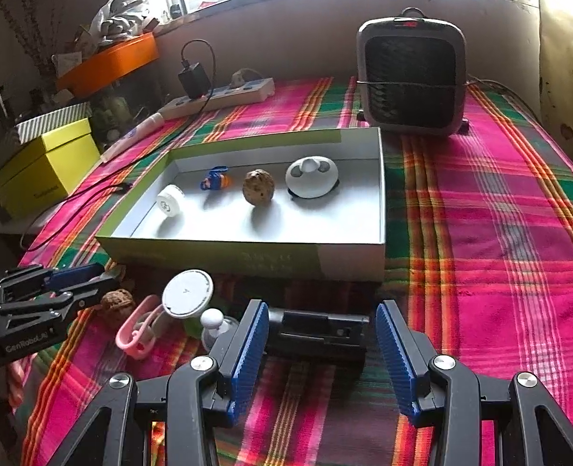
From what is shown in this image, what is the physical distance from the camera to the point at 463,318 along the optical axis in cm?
13.9

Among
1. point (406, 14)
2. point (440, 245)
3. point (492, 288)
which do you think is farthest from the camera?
point (406, 14)

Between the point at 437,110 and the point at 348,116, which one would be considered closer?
the point at 437,110

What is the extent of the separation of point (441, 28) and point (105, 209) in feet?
1.46

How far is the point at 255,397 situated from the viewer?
0.454ft

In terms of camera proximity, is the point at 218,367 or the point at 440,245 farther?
the point at 440,245

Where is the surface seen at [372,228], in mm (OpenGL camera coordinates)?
(62, 3, -204)

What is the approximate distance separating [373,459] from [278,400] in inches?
2.31

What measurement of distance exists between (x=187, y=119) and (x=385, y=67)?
15.72 inches

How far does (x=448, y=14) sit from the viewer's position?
0.40 meters

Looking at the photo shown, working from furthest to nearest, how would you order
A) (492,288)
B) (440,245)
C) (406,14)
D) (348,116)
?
1. (348,116)
2. (406,14)
3. (440,245)
4. (492,288)

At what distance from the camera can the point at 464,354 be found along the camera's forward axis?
125 millimetres

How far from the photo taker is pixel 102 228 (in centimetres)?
22.9

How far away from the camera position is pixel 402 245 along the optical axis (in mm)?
188

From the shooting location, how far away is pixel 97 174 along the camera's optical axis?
437 mm

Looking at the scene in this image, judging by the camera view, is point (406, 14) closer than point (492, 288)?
No

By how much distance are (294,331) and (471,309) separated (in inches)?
4.12

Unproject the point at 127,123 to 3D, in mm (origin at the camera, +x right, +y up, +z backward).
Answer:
(-386, 257, -582)

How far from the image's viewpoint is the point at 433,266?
6.69 inches

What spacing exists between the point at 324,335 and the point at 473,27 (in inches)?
25.66

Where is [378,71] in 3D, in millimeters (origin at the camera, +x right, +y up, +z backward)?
(91, 168, -254)

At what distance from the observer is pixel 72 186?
43.8 cm

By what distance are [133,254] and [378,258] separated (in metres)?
0.19
